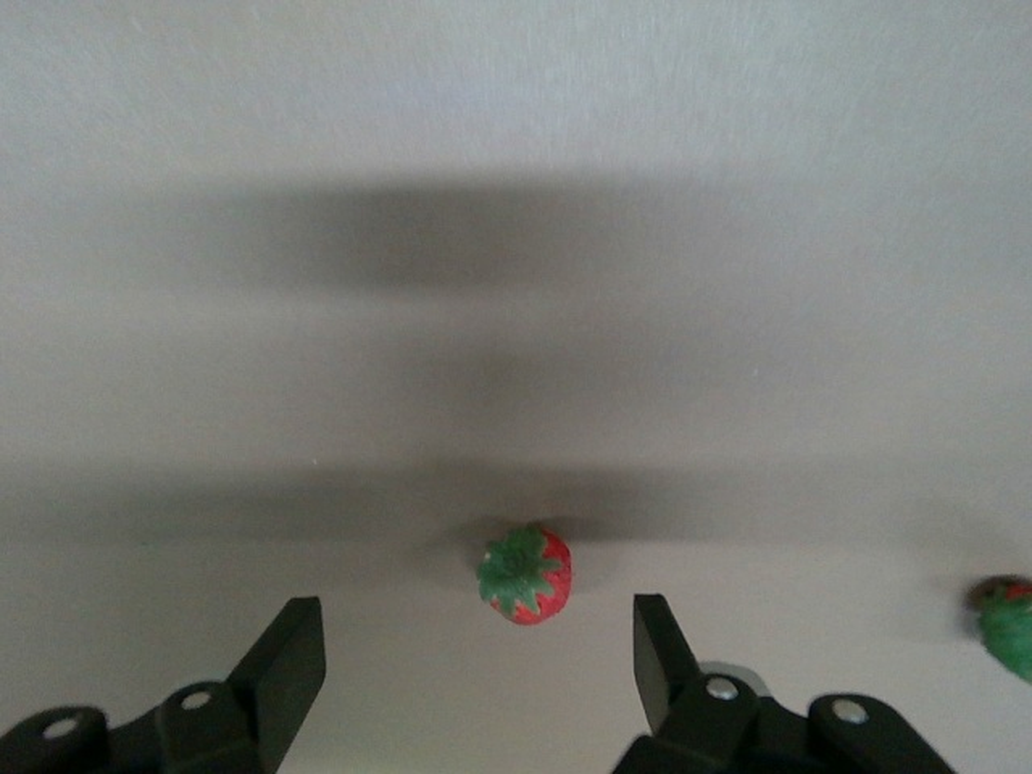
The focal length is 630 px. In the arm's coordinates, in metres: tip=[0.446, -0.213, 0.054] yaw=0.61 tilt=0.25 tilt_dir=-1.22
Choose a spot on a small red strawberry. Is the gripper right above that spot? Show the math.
Small red strawberry: at (528, 574)
Going straight down, the gripper lands at: (498, 501)
Error right in the image: about 0.011 m
Error up in the image: about -0.015 m
Image right, in the arm's axes = (cos(yaw), sin(yaw)) = (cos(0.61), sin(0.61)) = (0.820, 0.573)
Image up, in the arm's axes = (-sin(yaw), cos(yaw)) = (-0.573, 0.820)
Move = error right * image right + error up * image up = 0.011 * (0.820, 0.573) + (-0.015) * (-0.573, 0.820) = (0.018, -0.006) m
Target = tip + move = (0.446, -0.213) + (0.018, -0.006) = (0.464, -0.219) m
Length of the move = sqrt(0.018^2 + (-0.006)^2) = 0.019 m
Lined up (within 0.02 m)? 0.019 < 0.02, so yes
